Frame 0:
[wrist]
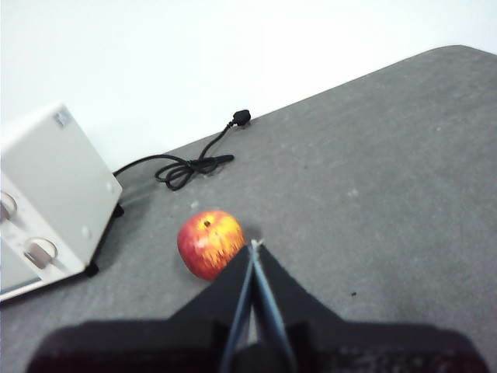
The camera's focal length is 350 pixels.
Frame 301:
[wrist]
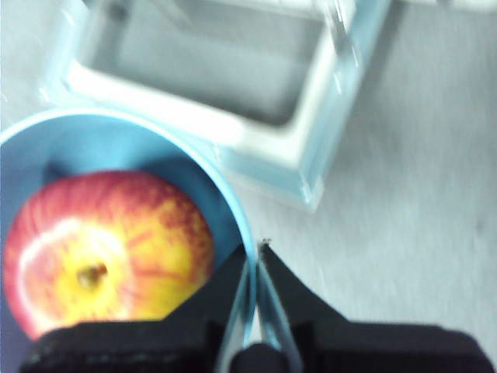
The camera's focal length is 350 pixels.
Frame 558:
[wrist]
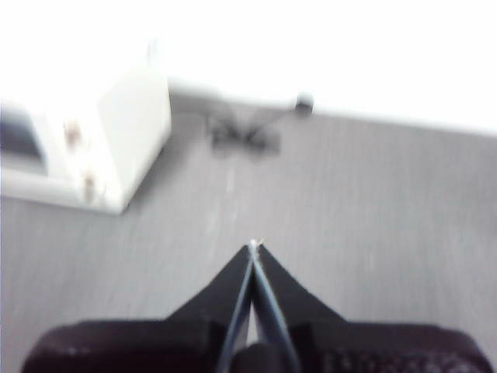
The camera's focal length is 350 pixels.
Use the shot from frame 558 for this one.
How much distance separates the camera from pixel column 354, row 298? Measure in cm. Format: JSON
{"value_cm": 45.1}
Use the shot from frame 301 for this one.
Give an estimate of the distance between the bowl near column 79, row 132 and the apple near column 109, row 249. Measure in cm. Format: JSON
{"value_cm": 5.0}
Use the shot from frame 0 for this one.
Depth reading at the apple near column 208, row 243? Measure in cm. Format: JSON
{"value_cm": 36.7}
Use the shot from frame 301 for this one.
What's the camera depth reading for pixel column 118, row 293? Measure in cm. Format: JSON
{"value_cm": 12.3}
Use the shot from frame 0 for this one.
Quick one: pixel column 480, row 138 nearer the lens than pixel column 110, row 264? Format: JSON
{"value": true}
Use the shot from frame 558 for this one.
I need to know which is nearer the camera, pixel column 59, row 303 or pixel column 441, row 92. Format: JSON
{"value": "pixel column 59, row 303"}
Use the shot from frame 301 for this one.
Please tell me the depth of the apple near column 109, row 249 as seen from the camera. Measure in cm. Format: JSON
{"value_cm": 12.5}
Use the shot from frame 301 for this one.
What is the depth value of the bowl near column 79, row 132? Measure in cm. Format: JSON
{"value_cm": 14.0}
